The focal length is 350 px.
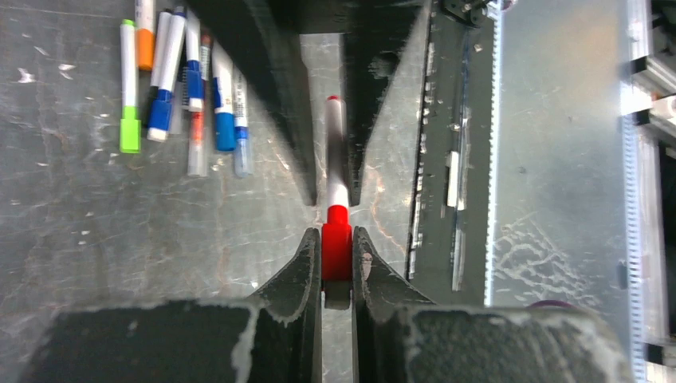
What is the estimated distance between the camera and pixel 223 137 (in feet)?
0.948

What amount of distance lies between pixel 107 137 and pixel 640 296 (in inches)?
31.44

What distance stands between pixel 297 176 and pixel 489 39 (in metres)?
0.358

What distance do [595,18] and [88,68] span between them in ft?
2.631

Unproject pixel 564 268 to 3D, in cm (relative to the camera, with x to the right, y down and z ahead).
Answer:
(32.5, 11.1, 50.1)

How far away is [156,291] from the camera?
264mm

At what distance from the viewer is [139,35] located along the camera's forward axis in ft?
0.893

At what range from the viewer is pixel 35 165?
24.0cm

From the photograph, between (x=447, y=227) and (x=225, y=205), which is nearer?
(x=225, y=205)

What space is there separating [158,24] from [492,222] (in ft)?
1.379

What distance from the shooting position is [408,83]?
16.09 inches

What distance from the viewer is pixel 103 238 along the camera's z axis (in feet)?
0.829

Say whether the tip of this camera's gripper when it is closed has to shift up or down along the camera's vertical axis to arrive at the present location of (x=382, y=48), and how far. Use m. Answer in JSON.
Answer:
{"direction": "up", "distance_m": 0.059}

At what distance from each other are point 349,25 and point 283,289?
6.9 centimetres

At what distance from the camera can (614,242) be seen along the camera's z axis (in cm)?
57.3

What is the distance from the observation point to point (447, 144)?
0.425 metres

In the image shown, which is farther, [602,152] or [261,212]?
[602,152]

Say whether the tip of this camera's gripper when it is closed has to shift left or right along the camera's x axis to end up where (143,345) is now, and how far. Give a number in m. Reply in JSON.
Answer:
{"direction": "left", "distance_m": 0.017}

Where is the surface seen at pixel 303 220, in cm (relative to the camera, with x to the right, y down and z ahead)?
(-3.8, 2.7, 32.7)

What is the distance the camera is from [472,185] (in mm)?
434

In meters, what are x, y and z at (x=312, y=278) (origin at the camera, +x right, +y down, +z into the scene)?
(-0.008, 0.023, 0.092)

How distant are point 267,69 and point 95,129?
0.227 m

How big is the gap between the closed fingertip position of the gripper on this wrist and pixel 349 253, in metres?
0.039

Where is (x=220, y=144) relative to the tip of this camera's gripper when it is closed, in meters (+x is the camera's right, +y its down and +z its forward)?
(-0.102, -0.059, 0.141)

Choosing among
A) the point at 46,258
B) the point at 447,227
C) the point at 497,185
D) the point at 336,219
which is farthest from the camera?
the point at 497,185

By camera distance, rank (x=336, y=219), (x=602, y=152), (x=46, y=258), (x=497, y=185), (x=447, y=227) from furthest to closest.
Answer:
1. (x=602, y=152)
2. (x=497, y=185)
3. (x=447, y=227)
4. (x=46, y=258)
5. (x=336, y=219)

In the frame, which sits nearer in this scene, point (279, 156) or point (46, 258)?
point (46, 258)
